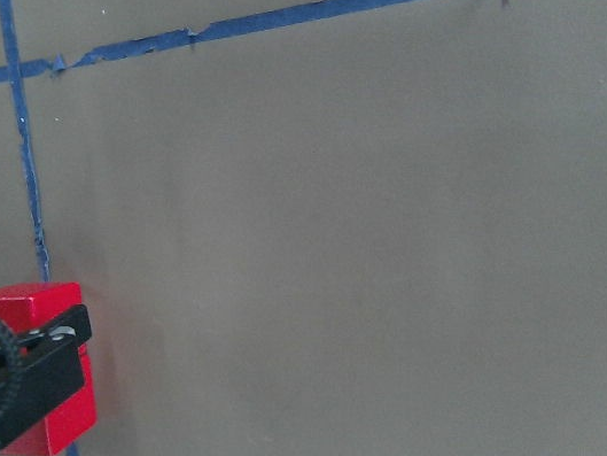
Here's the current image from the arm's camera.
real distance the surface at x=313, y=377 to the surface at x=602, y=179 = 19.8 cm
the surface at x=164, y=380 camera distance = 34.6 cm
camera depth of the surface at x=577, y=194 = 29.4 cm
